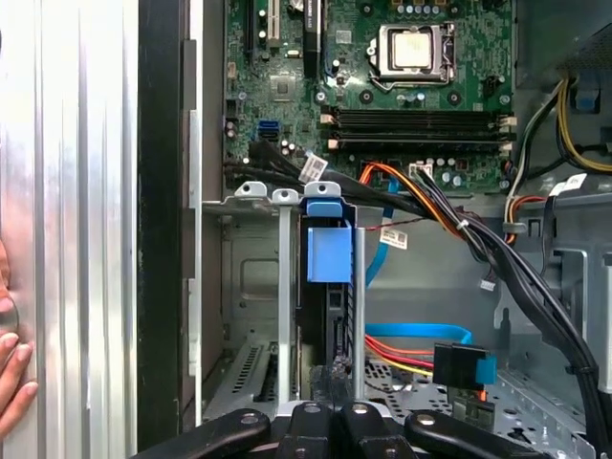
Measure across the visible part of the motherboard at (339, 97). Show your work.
True span ≈ 24.2 cm
Edges: (226, 97), (512, 97)
Span in the image = 512 - 226 = 286 px
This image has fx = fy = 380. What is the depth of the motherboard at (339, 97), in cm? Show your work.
Distance = focal length * true span / span in the image = 380 * 24.2 / 286 = 32.2 cm
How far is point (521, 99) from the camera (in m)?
0.33
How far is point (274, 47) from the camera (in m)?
0.32
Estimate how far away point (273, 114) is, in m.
0.32
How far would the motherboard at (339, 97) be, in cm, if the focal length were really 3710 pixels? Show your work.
Distance = focal length * true span / span in the image = 3710 * 24.2 / 286 = 313.9 cm
